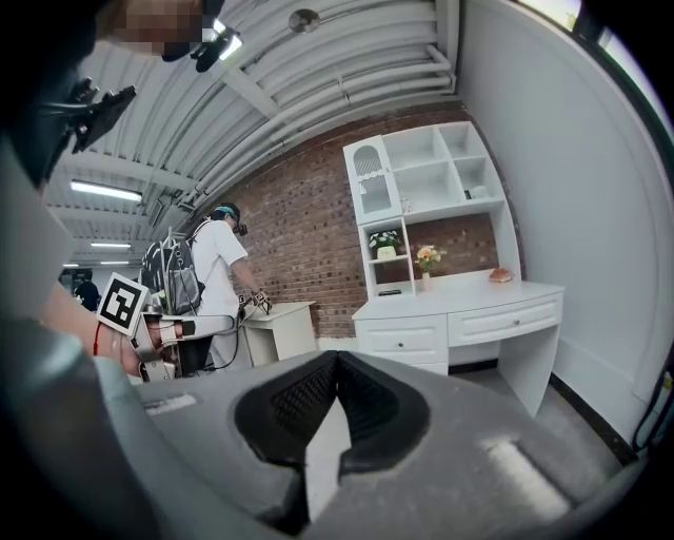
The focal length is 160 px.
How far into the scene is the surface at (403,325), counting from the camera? 59.7 centimetres.
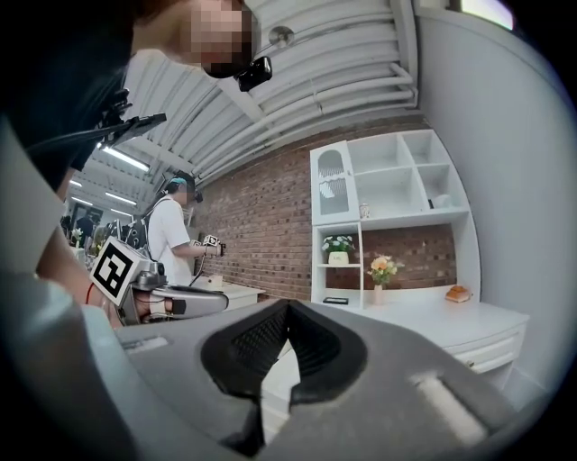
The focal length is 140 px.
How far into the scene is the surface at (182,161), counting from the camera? 221.5 centimetres.
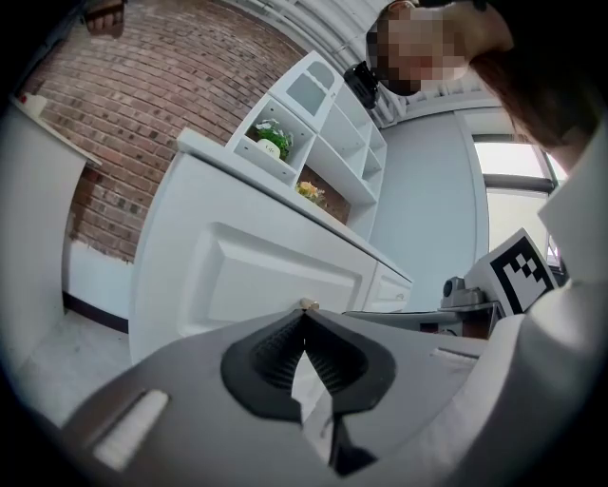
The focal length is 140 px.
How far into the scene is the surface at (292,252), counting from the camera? 17.2 centimetres.
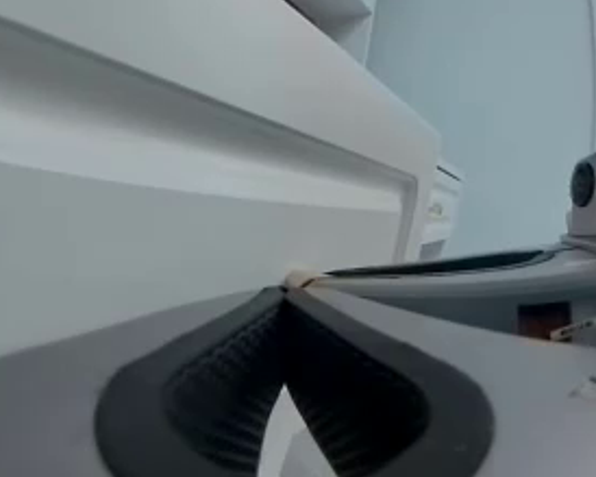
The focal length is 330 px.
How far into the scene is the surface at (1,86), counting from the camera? 6.6 centimetres.
